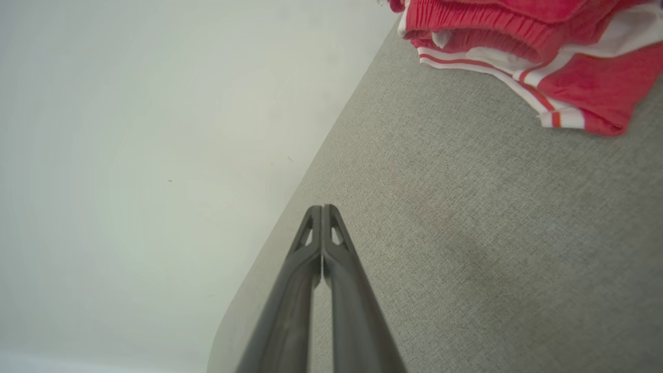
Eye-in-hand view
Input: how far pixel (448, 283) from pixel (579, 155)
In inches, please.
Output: 4.0 in
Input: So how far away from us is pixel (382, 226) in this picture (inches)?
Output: 9.5 in, roughly.
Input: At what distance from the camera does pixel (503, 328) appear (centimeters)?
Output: Approximately 13.4 cm.
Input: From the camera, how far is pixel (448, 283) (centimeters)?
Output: Estimated at 16.7 cm.
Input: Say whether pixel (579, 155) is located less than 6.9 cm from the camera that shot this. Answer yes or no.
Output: no
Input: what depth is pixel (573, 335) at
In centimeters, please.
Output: Roughly 11.0 cm from the viewpoint.
